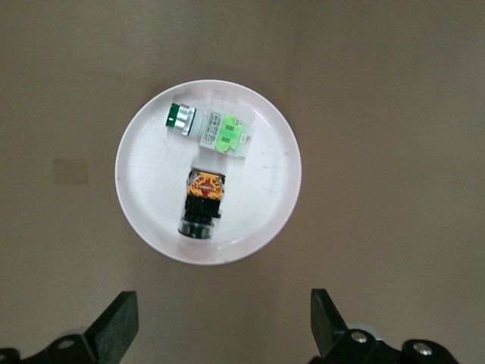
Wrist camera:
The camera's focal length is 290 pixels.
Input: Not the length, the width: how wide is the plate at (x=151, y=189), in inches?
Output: roughly 7.4 in
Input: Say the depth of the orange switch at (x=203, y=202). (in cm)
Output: roughly 28.6 cm
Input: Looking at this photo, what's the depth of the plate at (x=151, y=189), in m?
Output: roughly 0.296 m
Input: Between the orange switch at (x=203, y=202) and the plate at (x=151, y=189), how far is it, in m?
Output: roughly 0.056 m
